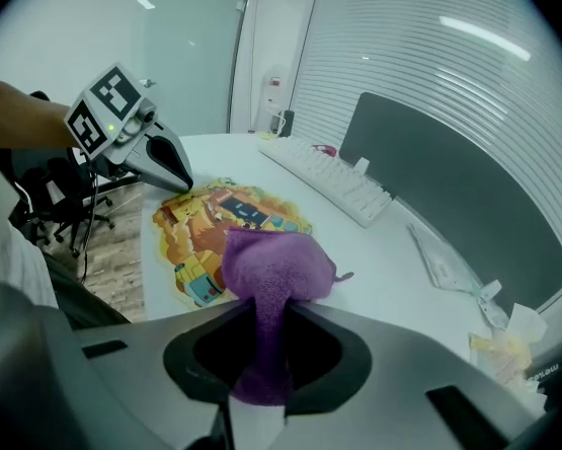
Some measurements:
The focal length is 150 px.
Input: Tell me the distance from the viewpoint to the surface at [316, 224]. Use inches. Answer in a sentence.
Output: Along the camera's viewing axis, the surface at [316, 224] is 9.5 in out.
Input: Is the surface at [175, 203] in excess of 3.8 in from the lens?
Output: Yes
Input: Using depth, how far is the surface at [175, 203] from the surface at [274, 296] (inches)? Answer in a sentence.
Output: The distance of the surface at [175, 203] from the surface at [274, 296] is about 8.0 in.
